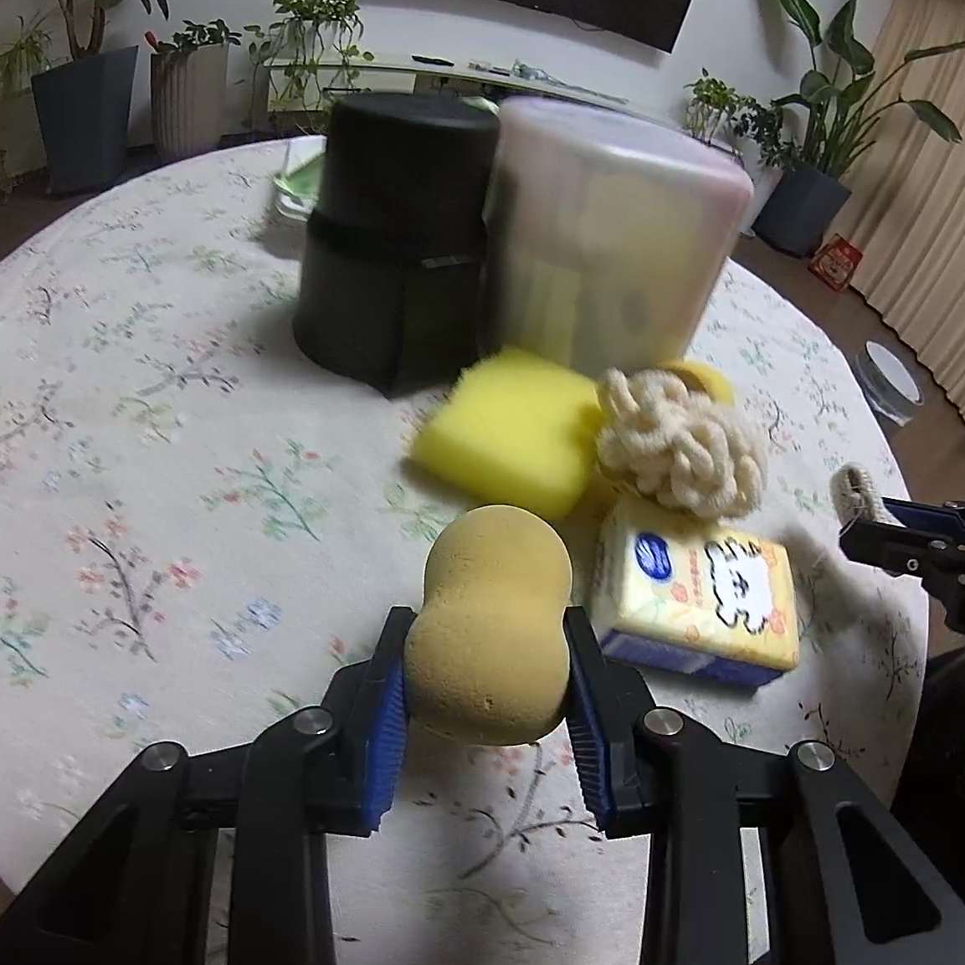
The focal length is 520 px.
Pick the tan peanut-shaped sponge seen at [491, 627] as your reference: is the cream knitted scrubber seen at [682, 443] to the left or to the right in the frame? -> right
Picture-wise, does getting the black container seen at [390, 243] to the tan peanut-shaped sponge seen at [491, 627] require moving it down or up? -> down
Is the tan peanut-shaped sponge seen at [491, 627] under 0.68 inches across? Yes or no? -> no
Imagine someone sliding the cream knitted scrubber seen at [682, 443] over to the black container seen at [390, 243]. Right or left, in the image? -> left
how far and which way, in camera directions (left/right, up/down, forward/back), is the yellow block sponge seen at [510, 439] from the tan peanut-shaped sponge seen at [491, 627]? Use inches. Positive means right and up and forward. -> [0.3, 1.7, 3.1]
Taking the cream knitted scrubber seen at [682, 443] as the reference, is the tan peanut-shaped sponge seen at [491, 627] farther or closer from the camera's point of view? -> closer
